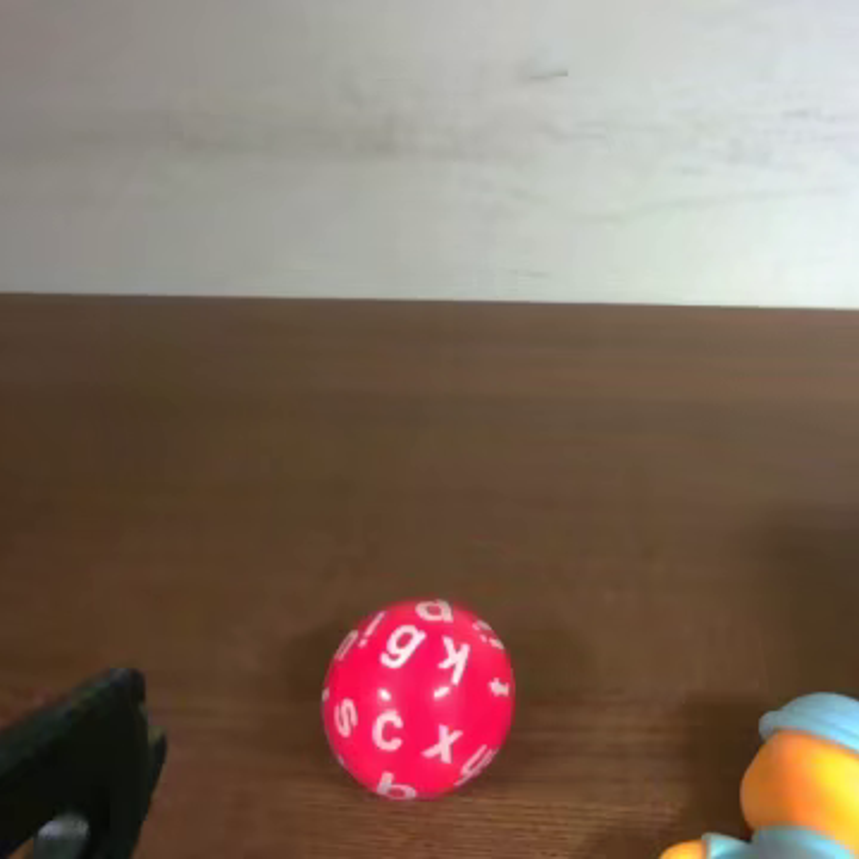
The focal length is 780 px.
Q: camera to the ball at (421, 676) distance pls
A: Approximately 9.4 inches.
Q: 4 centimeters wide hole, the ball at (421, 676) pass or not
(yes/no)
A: No.
